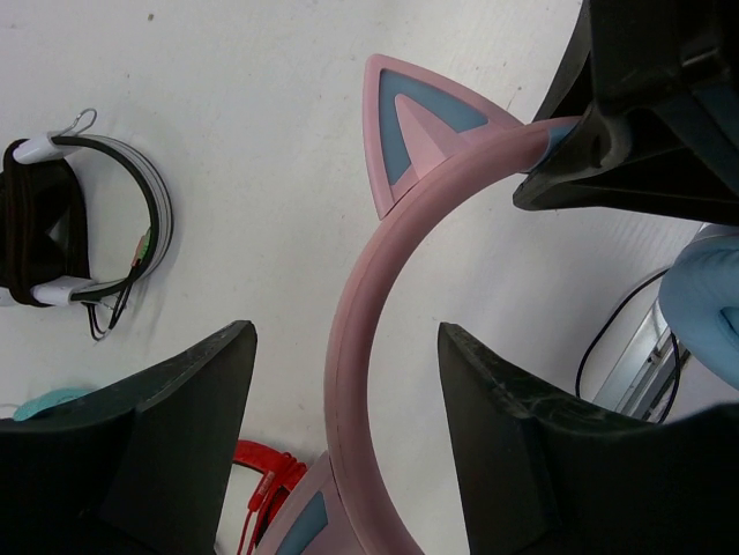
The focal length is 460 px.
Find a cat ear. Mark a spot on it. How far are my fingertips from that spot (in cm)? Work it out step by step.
Where the fingertips would meet: at (344, 333), depth ≈ 14.9 cm
Cat ear: at (422, 118), depth ≈ 14.1 cm
Ahead = object depth − fingertip depth = 14.1 − 14.9 = -0.8 cm
Right of the fingertips ≈ 2.4 cm
Down from the fingertips ≈ -6.8 cm
Total distance = √(ahead² + right² + down²) = √((-0.8)² + 2.4² + (-6.8)²) = 7.3 cm
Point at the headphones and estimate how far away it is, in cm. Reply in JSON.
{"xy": [440, 141], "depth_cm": 14.0}
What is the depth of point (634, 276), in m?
0.33
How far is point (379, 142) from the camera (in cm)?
13.9
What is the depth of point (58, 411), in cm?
7.8
